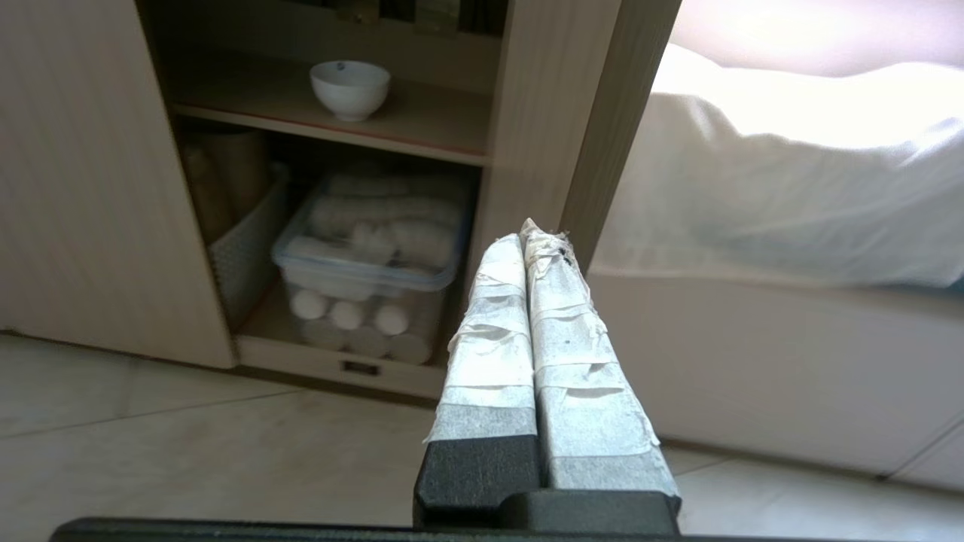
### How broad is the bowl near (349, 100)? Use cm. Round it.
I'd estimate 11 cm.

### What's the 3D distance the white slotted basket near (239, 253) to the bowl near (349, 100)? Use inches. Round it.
approx 15 in

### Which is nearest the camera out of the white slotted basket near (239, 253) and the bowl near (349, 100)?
The bowl is nearer.

